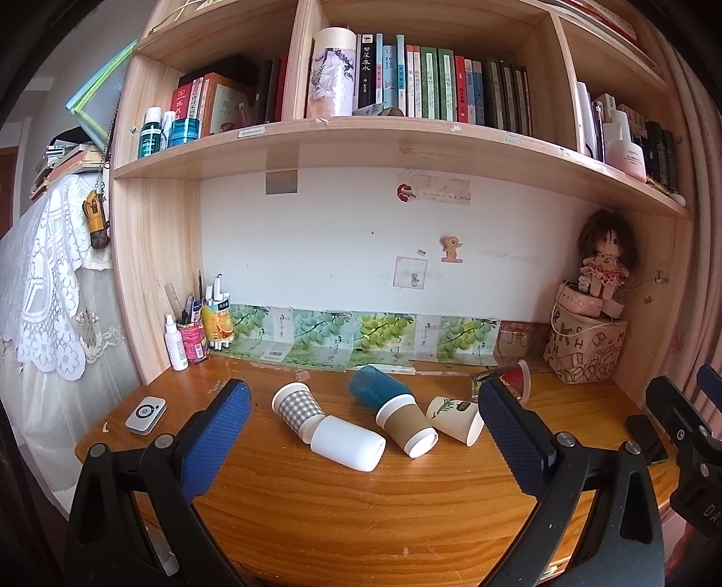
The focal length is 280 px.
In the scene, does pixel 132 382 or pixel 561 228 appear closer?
pixel 132 382

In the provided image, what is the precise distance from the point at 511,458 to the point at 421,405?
0.44 metres

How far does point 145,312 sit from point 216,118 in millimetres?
440

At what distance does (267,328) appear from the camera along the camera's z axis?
70.3 centimetres

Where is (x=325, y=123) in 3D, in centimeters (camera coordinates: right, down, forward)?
(-4.3, -21.0, 27.7)

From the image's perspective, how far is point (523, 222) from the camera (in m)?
0.55

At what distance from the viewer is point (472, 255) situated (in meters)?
0.59

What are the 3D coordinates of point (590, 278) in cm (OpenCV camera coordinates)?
(54.7, -5.6, 49.8)

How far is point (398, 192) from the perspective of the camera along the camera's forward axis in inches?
22.41

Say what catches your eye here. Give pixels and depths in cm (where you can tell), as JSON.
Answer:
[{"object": "desk", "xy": [361, 510], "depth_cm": 27.6}, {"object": "cups", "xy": [408, 416], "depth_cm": 37.6}, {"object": "phone", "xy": [647, 431]}]

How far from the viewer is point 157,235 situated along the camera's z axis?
478mm

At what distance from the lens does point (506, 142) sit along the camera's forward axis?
0.26 m

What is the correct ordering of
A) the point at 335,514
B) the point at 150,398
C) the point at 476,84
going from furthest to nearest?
the point at 150,398, the point at 476,84, the point at 335,514

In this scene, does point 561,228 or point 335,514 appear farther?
point 561,228

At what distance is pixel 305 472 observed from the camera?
0.33 meters

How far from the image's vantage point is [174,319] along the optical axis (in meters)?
0.55

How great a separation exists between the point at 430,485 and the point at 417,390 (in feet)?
0.77

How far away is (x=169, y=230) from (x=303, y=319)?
0.40 meters
